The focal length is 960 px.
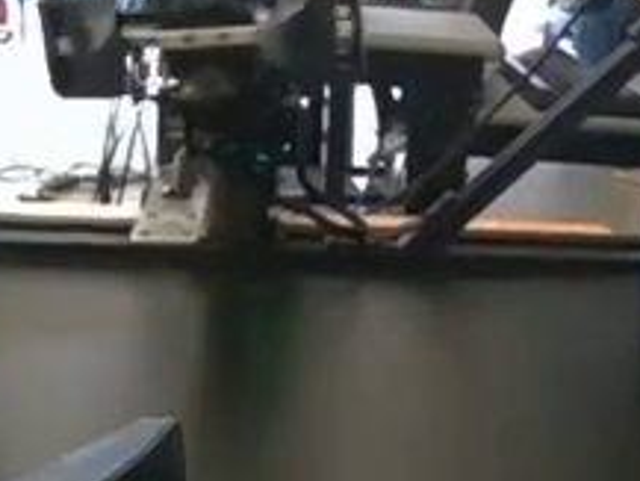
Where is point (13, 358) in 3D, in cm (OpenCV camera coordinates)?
(-16.2, 6.4, 53.8)

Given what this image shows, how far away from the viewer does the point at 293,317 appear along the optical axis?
0.604 meters

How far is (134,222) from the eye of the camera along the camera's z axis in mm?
757

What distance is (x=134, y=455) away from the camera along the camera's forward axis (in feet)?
0.310

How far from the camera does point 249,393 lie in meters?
0.506

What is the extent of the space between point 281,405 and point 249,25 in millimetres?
227

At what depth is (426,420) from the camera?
0.482m

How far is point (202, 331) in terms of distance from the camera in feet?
1.901

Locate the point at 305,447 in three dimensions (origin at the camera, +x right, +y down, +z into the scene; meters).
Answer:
(-0.006, 0.098, 0.454)

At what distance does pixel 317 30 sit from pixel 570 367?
0.241m

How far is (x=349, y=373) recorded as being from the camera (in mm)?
532

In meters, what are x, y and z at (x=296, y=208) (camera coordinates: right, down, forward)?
(-0.016, -0.025, 0.766)

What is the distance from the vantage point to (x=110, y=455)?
0.094 m

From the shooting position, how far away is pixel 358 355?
1.818 feet

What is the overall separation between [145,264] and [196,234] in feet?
0.227
